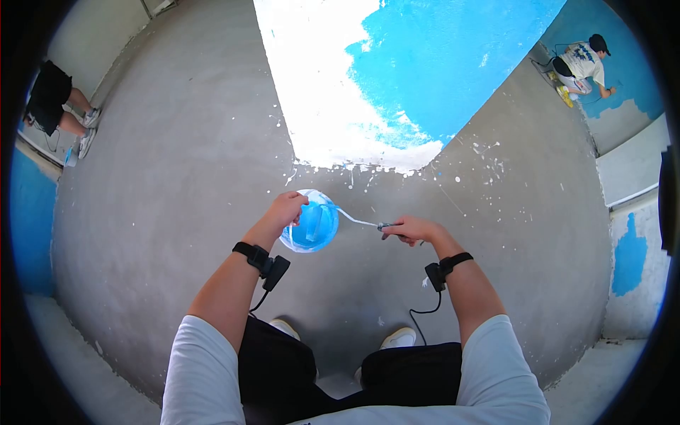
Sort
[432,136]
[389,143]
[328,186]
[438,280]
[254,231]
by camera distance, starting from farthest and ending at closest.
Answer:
[328,186], [389,143], [432,136], [438,280], [254,231]

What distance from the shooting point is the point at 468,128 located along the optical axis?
34.97 inches

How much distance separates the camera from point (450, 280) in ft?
1.27

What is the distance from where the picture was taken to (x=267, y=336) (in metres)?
0.41

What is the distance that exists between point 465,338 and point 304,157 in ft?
2.30

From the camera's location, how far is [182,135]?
758mm

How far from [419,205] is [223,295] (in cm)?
69.0

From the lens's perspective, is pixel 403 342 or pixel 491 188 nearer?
pixel 403 342

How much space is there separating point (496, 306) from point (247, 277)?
0.43m

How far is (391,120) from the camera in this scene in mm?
523

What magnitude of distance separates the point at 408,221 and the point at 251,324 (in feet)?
1.43

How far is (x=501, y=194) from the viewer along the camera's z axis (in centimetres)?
80.3

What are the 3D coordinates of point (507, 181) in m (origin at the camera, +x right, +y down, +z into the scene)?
(0.785, -0.099, 0.825)

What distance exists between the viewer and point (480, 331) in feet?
0.83

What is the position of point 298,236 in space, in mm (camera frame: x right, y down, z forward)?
(-132, 101, 626)

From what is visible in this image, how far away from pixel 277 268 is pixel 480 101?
0.56m

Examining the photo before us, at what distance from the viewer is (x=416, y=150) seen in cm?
66.3

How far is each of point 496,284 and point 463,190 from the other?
438 millimetres

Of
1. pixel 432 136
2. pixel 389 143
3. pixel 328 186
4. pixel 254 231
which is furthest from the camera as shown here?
pixel 328 186

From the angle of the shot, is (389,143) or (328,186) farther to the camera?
(328,186)

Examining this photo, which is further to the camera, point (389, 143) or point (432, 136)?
point (389, 143)

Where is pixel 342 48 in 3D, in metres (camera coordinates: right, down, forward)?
(-0.001, -0.271, 0.319)

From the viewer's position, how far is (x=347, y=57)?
0.34m
